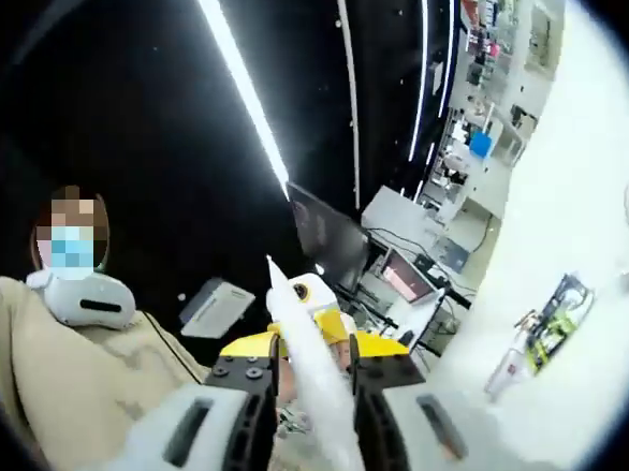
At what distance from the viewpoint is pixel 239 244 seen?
2899mm

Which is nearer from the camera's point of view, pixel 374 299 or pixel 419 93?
pixel 419 93

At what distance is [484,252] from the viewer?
2.694m

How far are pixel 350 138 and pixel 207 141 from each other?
2.285 m

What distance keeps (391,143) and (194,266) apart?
4.383 metres

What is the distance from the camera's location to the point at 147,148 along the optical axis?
4.687ft

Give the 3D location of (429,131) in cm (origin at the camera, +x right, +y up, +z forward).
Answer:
(329.6, 296.8, 534.7)

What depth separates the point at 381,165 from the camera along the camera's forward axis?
4.684 m

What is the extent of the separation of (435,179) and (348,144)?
11.452ft

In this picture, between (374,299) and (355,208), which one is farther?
(374,299)

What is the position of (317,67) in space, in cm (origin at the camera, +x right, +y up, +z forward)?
(3.5, 197.0, 210.4)

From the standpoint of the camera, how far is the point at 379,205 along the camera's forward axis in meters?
5.006

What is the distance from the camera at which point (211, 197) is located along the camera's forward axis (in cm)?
222.9

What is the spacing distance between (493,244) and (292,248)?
3210 millimetres

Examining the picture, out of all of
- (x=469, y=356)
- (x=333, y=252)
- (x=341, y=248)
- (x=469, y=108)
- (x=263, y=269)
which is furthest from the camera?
(x=469, y=108)

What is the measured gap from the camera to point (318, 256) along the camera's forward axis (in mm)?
1130

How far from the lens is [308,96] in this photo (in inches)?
91.17

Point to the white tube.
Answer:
[312, 393]
